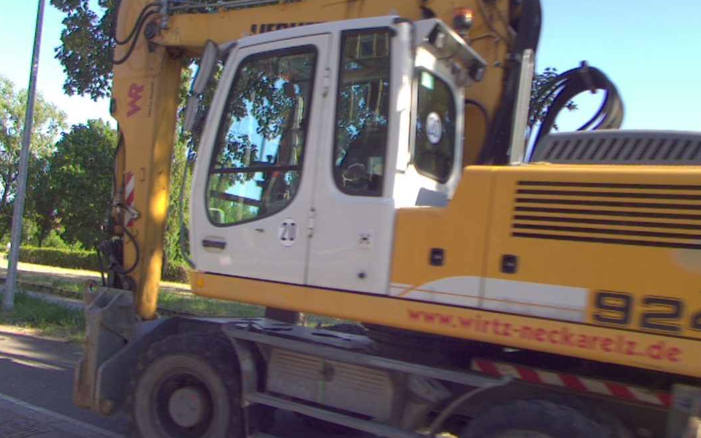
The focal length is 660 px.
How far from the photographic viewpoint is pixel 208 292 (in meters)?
4.88

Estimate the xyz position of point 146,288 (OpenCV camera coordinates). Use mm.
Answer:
(-2261, 750, 7264)

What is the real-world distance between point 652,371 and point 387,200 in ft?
5.85

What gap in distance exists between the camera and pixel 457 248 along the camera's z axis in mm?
3857

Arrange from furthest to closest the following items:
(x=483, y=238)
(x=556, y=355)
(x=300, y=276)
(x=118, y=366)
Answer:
(x=118, y=366) > (x=300, y=276) > (x=483, y=238) > (x=556, y=355)

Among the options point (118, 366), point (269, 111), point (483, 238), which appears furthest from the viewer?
point (118, 366)

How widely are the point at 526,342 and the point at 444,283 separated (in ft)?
1.90

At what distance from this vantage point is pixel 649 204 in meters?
3.36

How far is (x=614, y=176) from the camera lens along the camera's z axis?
3463mm

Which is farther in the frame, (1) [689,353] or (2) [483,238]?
(2) [483,238]

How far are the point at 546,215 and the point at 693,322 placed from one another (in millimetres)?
930

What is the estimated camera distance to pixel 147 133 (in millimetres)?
7360

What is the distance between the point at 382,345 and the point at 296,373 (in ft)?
2.50

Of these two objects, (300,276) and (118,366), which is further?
(118,366)

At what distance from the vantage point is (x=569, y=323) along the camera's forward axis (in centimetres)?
346

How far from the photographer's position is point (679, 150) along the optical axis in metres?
3.64

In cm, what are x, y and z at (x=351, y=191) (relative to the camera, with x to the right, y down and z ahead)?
(1, -17, 445)

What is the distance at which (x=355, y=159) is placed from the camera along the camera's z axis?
448 cm

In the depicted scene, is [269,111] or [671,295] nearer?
[671,295]

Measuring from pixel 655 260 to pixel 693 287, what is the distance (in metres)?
0.22

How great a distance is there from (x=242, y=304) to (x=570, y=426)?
94.6 inches

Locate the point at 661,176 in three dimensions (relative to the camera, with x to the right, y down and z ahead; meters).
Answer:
(1.56, -0.20, 3.36)

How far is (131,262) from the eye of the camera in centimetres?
731
